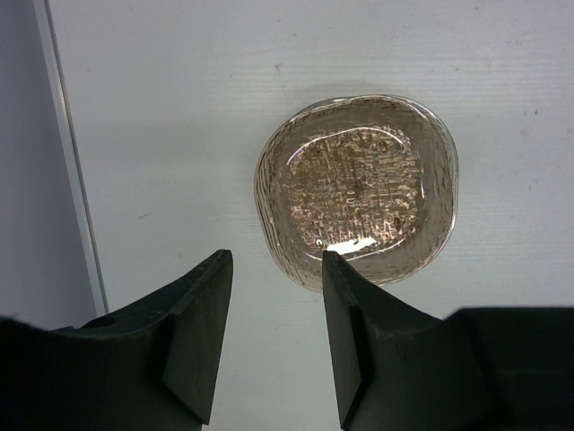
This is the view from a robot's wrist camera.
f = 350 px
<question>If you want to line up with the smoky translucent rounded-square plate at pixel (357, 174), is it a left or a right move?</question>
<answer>Going by the photo, right.</answer>
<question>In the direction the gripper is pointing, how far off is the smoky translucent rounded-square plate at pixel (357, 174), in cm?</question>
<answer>Still 12.1 cm.</answer>
